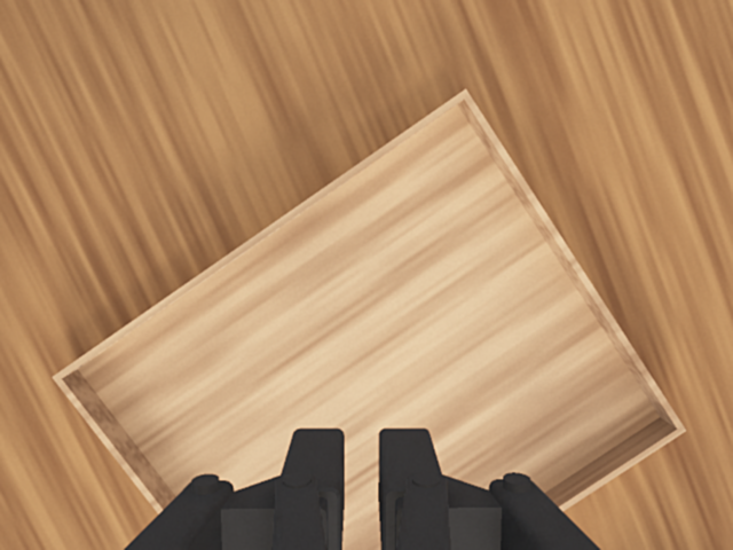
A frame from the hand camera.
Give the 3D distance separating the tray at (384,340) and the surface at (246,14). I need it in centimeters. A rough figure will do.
They're about 11 cm apart.
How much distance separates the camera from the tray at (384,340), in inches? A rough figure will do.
Its depth is about 8 in.
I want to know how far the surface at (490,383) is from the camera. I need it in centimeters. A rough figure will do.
The depth is 20 cm.
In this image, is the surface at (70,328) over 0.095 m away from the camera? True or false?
True
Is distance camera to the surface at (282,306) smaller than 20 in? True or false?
True
